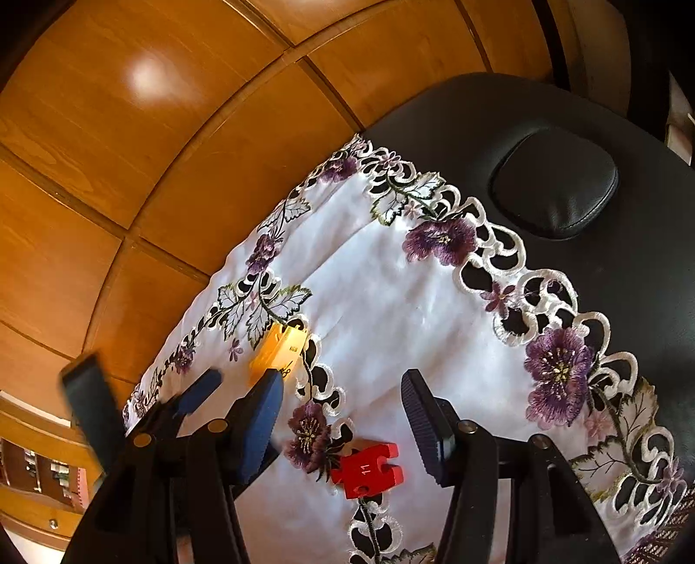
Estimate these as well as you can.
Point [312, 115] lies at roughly 34 centimetres from the camera.
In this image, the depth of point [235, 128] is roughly 31 centimetres.
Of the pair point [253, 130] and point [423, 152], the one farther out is point [253, 130].
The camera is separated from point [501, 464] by 6 centimetres.
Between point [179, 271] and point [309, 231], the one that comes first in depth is point [309, 231].
